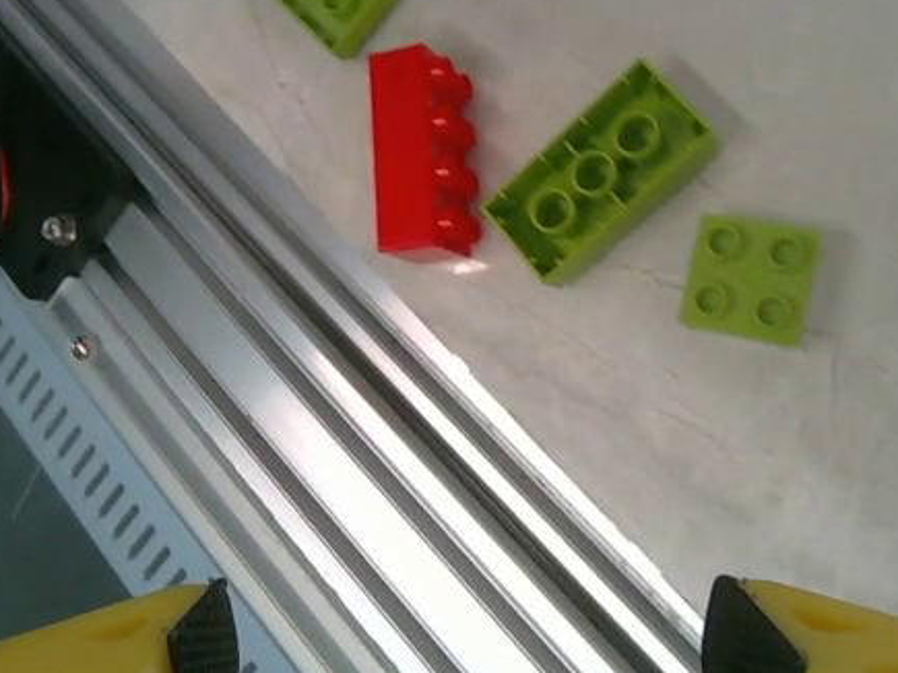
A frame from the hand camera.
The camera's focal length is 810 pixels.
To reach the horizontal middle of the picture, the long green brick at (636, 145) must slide left.
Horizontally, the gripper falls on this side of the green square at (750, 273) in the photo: left
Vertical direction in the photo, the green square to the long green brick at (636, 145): up.
